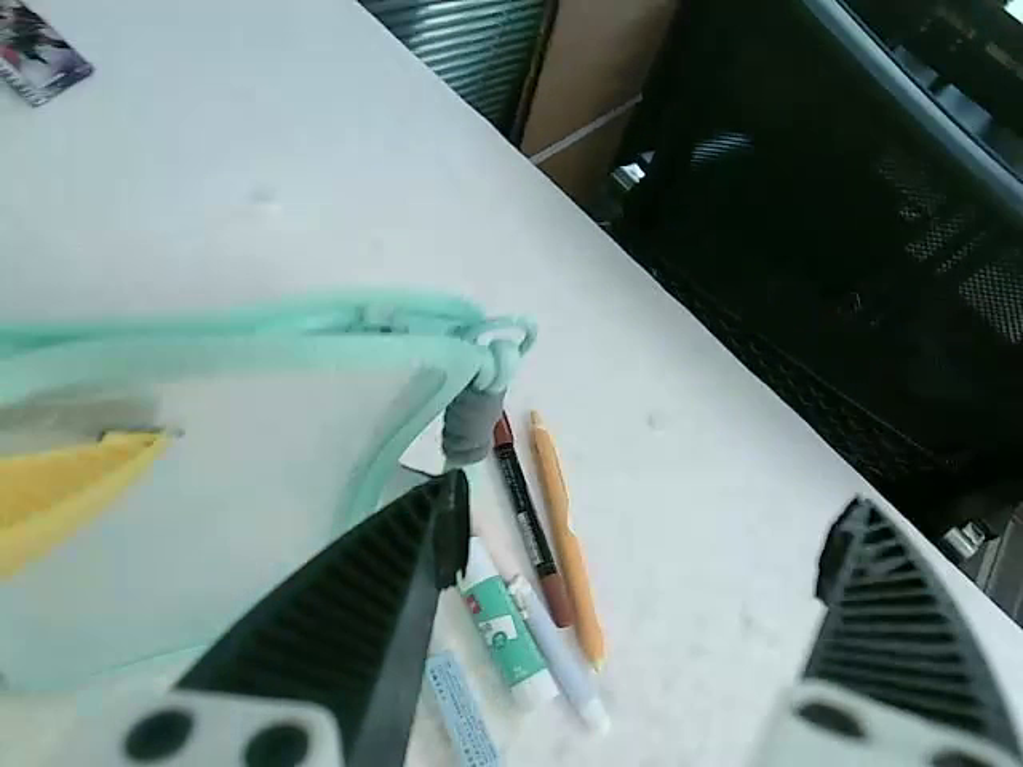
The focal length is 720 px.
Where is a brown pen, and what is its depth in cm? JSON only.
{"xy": [528, 529], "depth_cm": 38.5}
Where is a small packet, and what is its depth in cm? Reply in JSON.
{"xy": [456, 703], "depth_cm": 31.9}
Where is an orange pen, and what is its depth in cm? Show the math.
Pixel: (568, 545)
Endpoints: (534, 411), (598, 668)
Span in the image = √((598 − 534)² + (668 − 411)²) = 265 px
Physical span ≈ 14.6 cm
Depth = focal length × physical span / span in the image = 720 × 14.6 / 265 = 39.7 cm
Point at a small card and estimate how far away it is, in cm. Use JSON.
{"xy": [35, 72], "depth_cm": 44.6}
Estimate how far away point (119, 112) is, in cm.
45.7
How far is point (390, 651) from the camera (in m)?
0.088
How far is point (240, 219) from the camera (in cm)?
44.0
